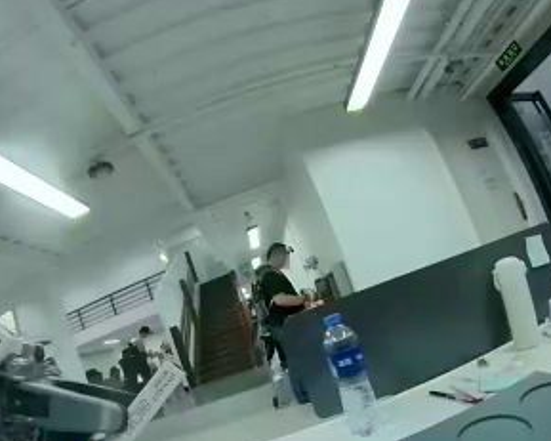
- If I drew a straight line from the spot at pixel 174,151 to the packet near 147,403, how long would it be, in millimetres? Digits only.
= 2761
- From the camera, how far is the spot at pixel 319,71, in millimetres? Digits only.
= 2415
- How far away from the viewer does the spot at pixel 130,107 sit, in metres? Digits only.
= 1.944
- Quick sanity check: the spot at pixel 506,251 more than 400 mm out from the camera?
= yep
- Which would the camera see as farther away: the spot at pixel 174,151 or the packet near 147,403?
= spot at pixel 174,151
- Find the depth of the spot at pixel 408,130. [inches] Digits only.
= 115.9
